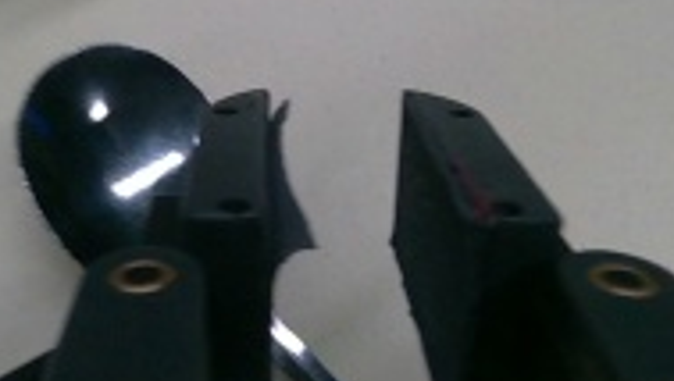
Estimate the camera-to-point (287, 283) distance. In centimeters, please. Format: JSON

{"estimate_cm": 14.5}

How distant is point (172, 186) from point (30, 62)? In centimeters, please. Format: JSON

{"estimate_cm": 6.6}

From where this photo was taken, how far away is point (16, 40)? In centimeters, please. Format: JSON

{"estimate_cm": 15.9}

